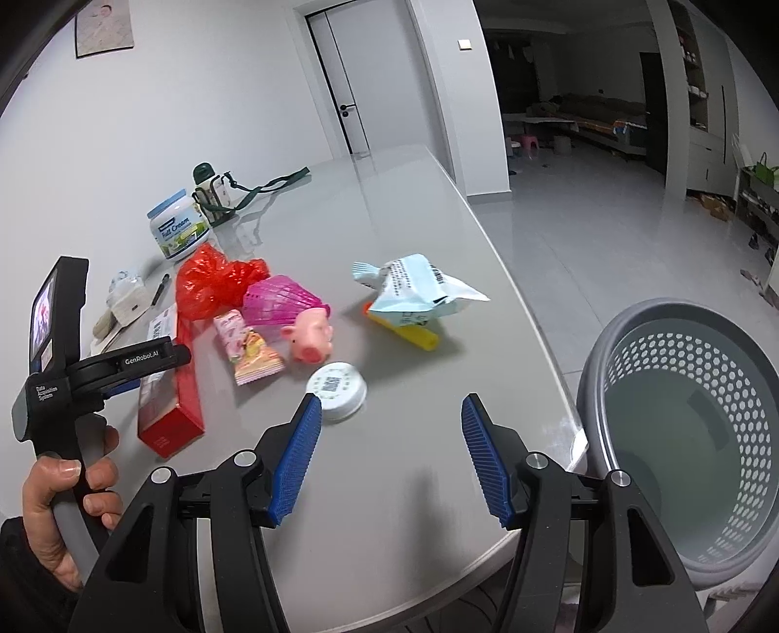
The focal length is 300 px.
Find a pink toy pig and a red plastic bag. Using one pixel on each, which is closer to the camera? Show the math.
Pink toy pig: at (309, 337), depth ≈ 20.0 cm
Red plastic bag: at (212, 284), depth ≈ 28.9 cm
Depths: 20.0 < 28.9
Closer: pink toy pig
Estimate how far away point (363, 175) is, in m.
0.65
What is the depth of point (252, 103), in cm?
112.7
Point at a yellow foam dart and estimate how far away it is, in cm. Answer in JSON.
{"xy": [417, 335], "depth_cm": 20.2}
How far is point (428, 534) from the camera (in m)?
0.12
